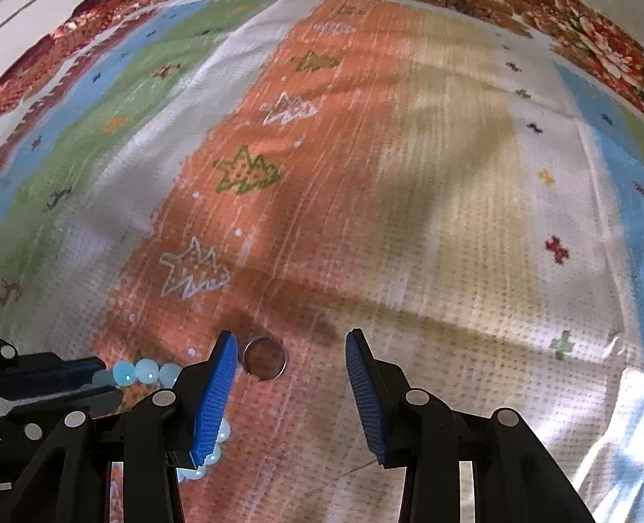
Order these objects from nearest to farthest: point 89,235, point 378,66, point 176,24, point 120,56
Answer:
point 89,235
point 378,66
point 120,56
point 176,24

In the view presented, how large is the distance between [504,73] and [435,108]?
5.22 inches

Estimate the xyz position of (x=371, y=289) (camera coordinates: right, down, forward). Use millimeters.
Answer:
(22, 13, 139)

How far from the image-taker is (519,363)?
119 mm

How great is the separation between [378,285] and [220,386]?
8.1 centimetres

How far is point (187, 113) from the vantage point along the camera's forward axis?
0.201 m

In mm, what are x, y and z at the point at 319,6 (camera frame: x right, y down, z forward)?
(5, -311, 286)

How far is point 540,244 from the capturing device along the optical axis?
14.5cm

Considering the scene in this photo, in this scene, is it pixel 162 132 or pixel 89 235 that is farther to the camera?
pixel 162 132

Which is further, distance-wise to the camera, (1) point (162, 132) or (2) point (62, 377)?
(1) point (162, 132)

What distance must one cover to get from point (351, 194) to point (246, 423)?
12.3 centimetres

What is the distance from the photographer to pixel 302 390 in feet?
0.397

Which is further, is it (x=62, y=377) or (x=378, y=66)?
(x=378, y=66)

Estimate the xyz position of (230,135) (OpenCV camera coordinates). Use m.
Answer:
(-0.059, -0.084, 0.187)

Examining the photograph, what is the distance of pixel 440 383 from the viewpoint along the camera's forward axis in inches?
4.68

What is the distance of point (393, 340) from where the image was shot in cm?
12.8

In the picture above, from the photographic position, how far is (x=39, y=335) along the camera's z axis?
12.5 centimetres

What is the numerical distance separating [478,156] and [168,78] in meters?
0.269

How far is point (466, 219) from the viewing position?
6.02 inches

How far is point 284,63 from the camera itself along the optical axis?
225 millimetres

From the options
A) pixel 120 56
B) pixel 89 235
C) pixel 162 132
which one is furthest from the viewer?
pixel 120 56

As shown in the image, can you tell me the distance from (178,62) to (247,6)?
0.159 meters

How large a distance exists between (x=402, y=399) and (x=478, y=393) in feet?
0.212
